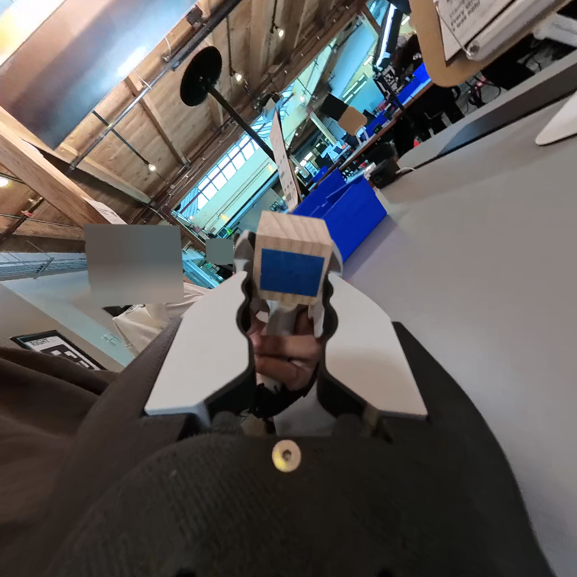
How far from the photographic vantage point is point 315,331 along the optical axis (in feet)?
0.573

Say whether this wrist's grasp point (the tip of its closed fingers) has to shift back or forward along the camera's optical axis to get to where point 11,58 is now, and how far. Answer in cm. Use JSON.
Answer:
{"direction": "forward", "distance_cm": 157.9}

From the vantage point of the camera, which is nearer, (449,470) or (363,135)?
(449,470)

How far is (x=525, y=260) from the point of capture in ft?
0.661

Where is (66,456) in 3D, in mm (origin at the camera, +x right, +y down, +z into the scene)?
(-193, 146, 211)

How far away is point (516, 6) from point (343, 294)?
317mm

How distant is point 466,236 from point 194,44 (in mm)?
4272

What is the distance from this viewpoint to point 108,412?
0.062 m

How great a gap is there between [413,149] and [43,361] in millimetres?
1001

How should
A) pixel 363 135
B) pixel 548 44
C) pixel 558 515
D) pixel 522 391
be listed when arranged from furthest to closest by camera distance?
pixel 363 135 > pixel 548 44 > pixel 522 391 > pixel 558 515

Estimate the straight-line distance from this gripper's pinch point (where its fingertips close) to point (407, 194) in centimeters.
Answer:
49.7

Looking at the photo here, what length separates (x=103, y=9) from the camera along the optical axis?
1818 mm

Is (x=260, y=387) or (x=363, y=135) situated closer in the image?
(x=260, y=387)

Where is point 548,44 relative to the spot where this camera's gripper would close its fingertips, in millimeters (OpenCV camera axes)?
(1445, -1349, 1197)

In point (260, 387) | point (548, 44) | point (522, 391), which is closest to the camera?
point (522, 391)

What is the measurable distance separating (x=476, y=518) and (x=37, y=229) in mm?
5223

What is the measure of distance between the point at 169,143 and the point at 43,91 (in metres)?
3.164

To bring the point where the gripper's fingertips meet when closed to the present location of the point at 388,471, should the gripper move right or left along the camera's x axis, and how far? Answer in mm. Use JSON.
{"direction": "right", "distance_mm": 20}

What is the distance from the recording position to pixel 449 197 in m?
0.373

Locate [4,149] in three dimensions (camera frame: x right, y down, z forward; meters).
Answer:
(-1.846, -0.906, 1.575)

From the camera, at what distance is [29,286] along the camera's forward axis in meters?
3.427

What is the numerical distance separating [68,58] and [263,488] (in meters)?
3.014

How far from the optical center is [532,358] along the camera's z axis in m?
0.151

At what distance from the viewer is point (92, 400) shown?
0.265 meters

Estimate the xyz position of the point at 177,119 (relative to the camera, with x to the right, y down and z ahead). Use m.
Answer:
(-2.048, -3.124, 4.466)

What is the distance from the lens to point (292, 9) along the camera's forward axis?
4850mm

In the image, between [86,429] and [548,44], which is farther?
[548,44]
